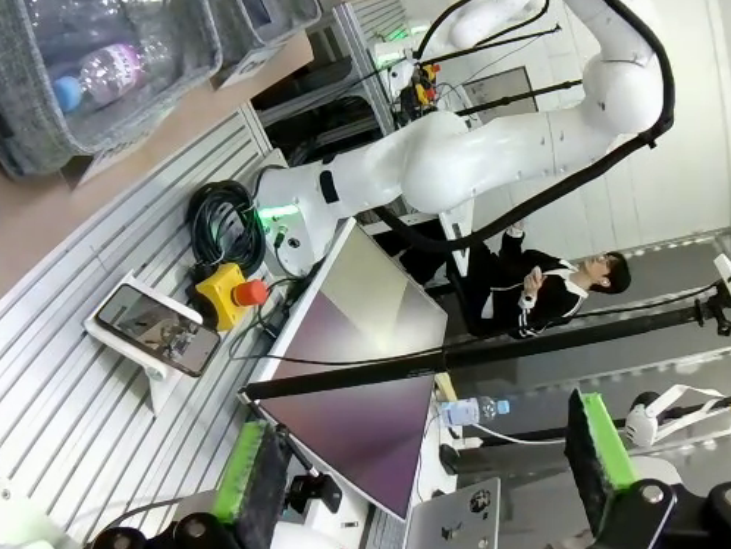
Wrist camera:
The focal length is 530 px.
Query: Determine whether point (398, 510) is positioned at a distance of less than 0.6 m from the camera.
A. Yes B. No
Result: B
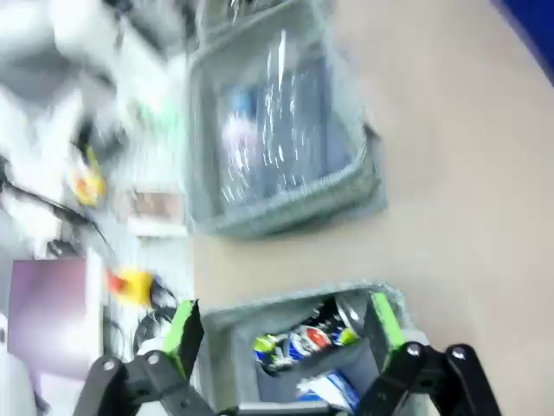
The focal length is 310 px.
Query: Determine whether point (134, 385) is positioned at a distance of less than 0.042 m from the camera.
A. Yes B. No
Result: B
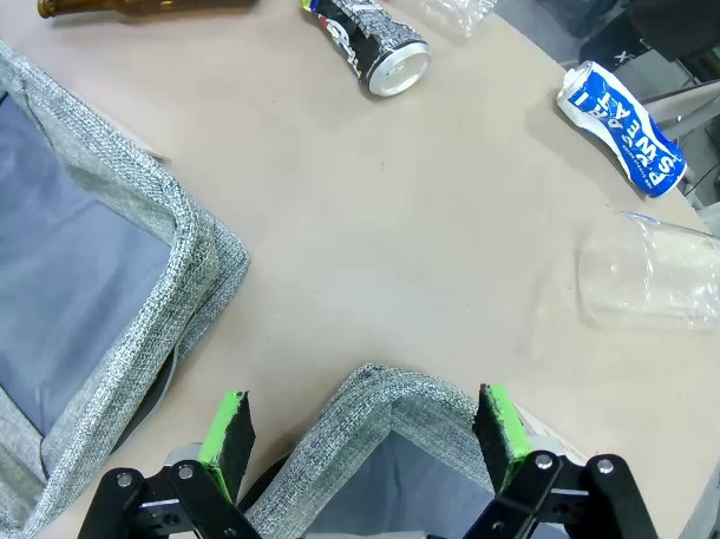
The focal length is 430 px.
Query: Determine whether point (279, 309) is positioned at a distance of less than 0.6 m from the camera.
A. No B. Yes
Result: B
